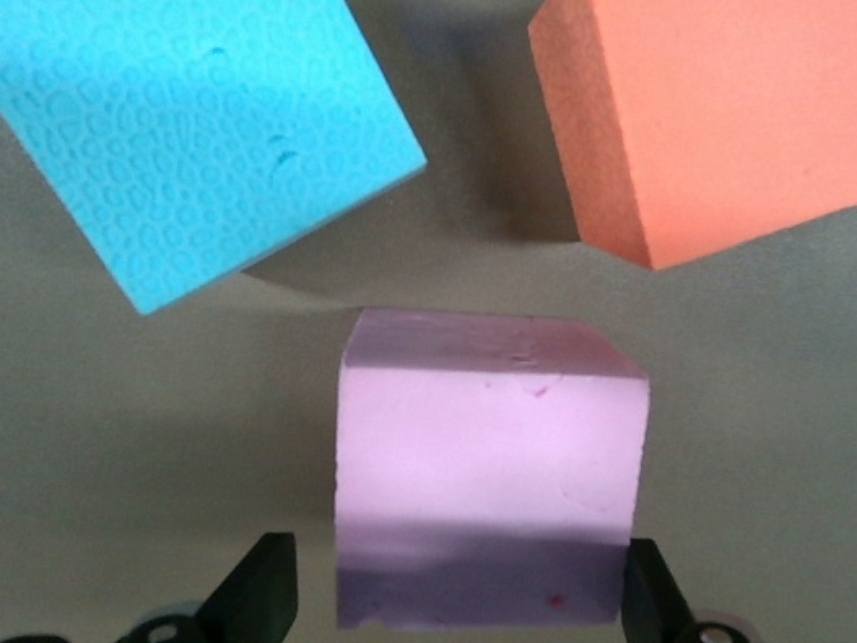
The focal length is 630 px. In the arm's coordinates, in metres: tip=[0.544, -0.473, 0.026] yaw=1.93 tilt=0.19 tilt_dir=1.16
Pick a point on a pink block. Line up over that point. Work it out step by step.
Pink block: at (491, 432)
Going straight down, the gripper lands at: (459, 576)
Offset right in the picture ≈ 0.007 m
Offset up in the picture ≈ 0.049 m
Picture right, in the arm's axes = (cos(yaw), sin(yaw)) = (cos(1.93), sin(1.93)) = (-0.352, 0.936)
Picture up, in the arm's axes = (-sin(yaw), cos(yaw)) = (-0.936, -0.352)
Move = offset right * picture right + offset up * picture up = 0.007 * (-0.352, 0.936) + 0.049 * (-0.936, -0.352) = (-0.048, -0.011) m
New position = tip + move = (0.544, -0.473) + (-0.048, -0.011) = (0.496, -0.484) m
Length of the move = sqrt((-0.048)^2 + (-0.011)^2) = 0.049 m
Lined up to begin with (within 0.02 m)? 0.049 >= 0.02, so no
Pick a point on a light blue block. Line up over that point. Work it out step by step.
Light blue block: at (192, 87)
Going straight down, the gripper lands at: (459, 576)
Offset right in the picture ≈ -0.044 m
Offset up in the picture ≈ 0.116 m
Picture right, in the arm's axes = (cos(yaw), sin(yaw)) = (cos(1.93), sin(1.93)) = (-0.352, 0.936)
Picture up, in the arm's axes = (-sin(yaw), cos(yaw)) = (-0.936, -0.352)
Move = offset right * picture right + offset up * picture up = -0.044 * (-0.352, 0.936) + 0.116 * (-0.936, -0.352) = (-0.093, -0.082) m
New position = tip + move = (0.544, -0.473) + (-0.093, -0.082) = (0.451, -0.555) m
Length of the move = sqrt((-0.093)^2 + (-0.082)^2) = 0.124 m
Lined up to begin with (within 0.02 m)? 0.124 >= 0.02, so no
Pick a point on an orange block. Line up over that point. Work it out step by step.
Orange block: at (734, 82)
Going straight down, the gripper lands at: (459, 576)
Offset right in the picture ≈ 0.053 m
Offset up in the picture ≈ 0.117 m
Picture right, in the arm's axes = (cos(yaw), sin(yaw)) = (cos(1.93), sin(1.93)) = (-0.352, 0.936)
Picture up, in the arm's axes = (-sin(yaw), cos(yaw)) = (-0.936, -0.352)
Move = offset right * picture right + offset up * picture up = 0.053 * (-0.352, 0.936) + 0.117 * (-0.936, -0.352) = (-0.128, 0.008) m
New position = tip + move = (0.544, -0.473) + (-0.128, 0.008) = (0.416, -0.465) m
Length of the move = sqrt((-0.128)^2 + 0.008^2) = 0.128 m
Lined up to begin with (within 0.02 m)? 0.128 >= 0.02, so no
